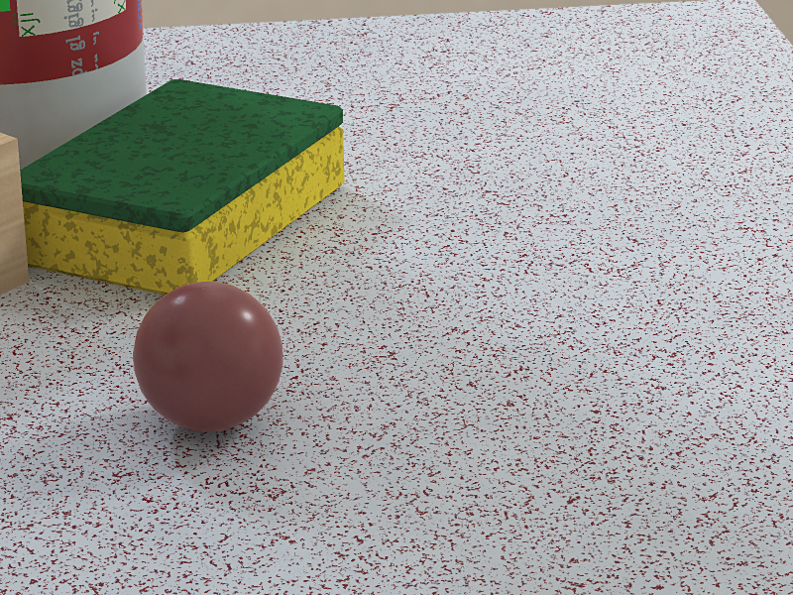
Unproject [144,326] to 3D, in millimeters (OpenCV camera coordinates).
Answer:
(-66, 8, 645)

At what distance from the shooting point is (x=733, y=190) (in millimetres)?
806

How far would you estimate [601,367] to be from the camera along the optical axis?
69.0 cm

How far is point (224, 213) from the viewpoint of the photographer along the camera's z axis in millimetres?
741

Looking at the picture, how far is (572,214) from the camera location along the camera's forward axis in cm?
78.9

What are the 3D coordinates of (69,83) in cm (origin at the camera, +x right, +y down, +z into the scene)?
(-10.6, -6.9, 79.6)

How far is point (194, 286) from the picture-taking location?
64.7cm

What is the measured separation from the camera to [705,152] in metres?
0.84

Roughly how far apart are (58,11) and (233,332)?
190 millimetres

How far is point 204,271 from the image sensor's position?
735mm

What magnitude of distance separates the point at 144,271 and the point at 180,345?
4.08 inches

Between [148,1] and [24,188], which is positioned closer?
[24,188]

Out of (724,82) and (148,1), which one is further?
(148,1)

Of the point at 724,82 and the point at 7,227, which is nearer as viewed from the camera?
the point at 7,227

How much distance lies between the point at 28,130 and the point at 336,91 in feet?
0.46

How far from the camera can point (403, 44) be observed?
94.2cm

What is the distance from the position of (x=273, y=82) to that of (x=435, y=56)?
0.07m
